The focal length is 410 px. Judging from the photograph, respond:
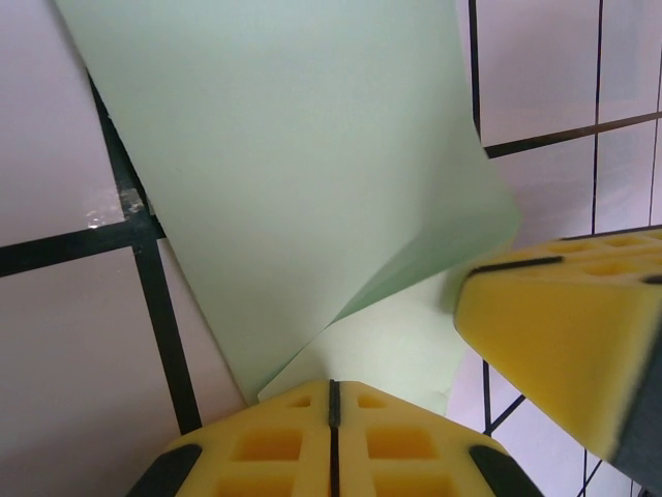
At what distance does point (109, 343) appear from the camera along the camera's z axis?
6.5 cm

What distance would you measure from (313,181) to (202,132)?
2.6 cm

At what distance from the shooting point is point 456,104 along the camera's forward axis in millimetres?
115

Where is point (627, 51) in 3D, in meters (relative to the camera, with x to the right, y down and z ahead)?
(0.145, -0.097, 0.197)

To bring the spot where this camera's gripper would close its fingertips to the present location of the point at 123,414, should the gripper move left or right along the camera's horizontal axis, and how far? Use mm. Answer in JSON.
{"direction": "left", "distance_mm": 36}

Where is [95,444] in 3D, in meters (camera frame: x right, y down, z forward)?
(-0.038, 0.031, 0.065)

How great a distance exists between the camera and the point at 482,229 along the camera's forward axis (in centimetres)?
13.2

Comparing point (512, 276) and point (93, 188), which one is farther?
point (512, 276)

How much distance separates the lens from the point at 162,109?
0.215ft

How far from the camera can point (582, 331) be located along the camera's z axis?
7.7 centimetres

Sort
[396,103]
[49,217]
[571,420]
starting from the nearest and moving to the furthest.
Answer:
[49,217] < [571,420] < [396,103]

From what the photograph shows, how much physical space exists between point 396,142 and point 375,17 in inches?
1.12

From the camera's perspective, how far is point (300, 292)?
0.288 ft

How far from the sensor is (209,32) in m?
0.069

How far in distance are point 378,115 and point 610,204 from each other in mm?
175

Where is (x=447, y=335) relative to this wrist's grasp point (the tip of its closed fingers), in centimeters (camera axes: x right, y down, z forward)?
(3.4, -0.8, 3.0)

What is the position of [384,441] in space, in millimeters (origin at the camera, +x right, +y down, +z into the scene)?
(10, 34, 72)

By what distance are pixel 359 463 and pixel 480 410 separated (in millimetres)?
101

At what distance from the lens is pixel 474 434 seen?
68mm

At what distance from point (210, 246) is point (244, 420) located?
0.031m

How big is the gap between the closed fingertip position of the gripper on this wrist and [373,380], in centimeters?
1.5

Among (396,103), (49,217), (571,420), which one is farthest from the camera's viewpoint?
(396,103)

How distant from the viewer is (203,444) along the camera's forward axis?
0.065 metres

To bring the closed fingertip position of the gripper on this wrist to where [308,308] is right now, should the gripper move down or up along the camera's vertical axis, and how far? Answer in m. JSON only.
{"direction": "up", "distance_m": 0.022}

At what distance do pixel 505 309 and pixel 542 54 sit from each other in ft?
0.345

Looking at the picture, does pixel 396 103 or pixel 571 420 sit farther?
pixel 396 103
